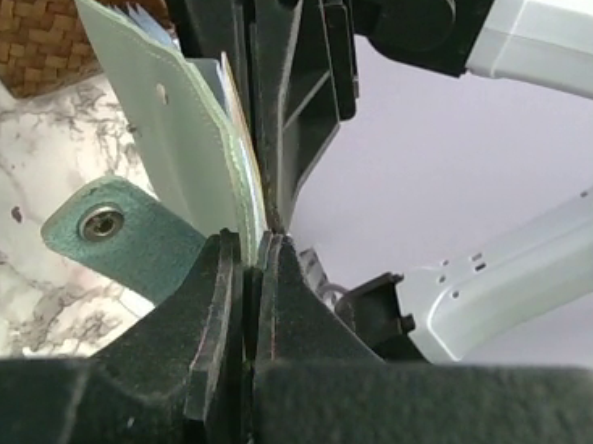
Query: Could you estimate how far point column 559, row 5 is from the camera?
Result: 313 millimeters
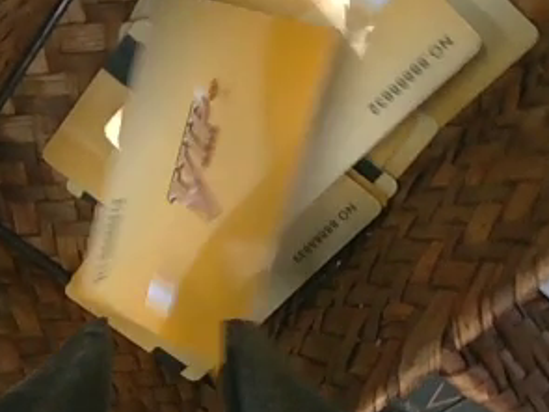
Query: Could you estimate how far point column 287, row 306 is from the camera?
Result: 222 millimeters
